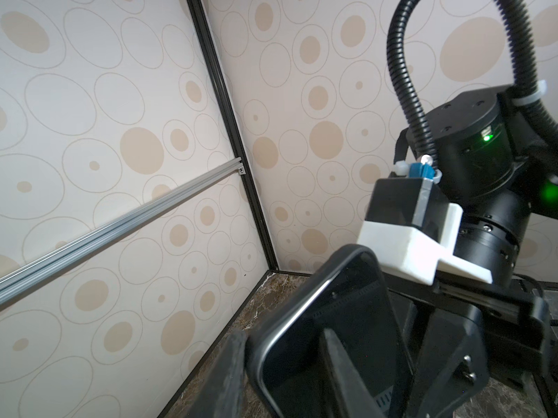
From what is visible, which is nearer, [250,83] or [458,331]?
[458,331]

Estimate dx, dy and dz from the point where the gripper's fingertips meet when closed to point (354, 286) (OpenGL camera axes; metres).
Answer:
(0.034, 0.018, -0.010)

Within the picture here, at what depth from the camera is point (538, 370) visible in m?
0.130

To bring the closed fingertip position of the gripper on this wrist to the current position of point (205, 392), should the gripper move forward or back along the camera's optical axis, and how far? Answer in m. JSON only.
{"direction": "back", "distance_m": 0.030}

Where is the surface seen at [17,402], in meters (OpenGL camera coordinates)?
(-0.438, -0.303, -0.396)

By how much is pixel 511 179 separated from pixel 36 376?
706 millimetres

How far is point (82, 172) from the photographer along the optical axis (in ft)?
1.567

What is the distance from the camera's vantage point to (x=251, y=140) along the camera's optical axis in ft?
2.706

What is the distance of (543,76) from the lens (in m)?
0.448

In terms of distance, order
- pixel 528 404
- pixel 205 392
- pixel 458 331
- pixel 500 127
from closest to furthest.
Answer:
1. pixel 205 392
2. pixel 458 331
3. pixel 500 127
4. pixel 528 404

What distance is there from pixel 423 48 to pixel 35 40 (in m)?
0.764

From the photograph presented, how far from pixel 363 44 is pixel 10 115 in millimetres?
711

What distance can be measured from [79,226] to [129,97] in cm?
29.7

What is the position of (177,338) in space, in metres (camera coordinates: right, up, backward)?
(-0.279, -0.334, -0.648)

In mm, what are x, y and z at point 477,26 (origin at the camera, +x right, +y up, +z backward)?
(396, 340, -462)

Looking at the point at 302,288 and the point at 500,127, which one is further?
the point at 500,127

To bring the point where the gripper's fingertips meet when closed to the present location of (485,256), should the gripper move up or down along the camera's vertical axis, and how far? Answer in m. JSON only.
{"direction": "up", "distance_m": 0.020}

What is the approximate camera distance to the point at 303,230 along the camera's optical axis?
2.861ft

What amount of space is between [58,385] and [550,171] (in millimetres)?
745

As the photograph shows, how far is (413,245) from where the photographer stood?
0.108 m

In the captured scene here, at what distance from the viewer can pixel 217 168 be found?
769 mm

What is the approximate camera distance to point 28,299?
409mm

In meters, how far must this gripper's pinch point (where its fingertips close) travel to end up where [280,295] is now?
0.757

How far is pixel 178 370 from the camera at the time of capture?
64.6 centimetres

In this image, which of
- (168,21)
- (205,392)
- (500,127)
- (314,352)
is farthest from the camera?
(168,21)

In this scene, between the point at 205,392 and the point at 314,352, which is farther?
the point at 314,352

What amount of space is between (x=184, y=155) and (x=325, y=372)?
693mm
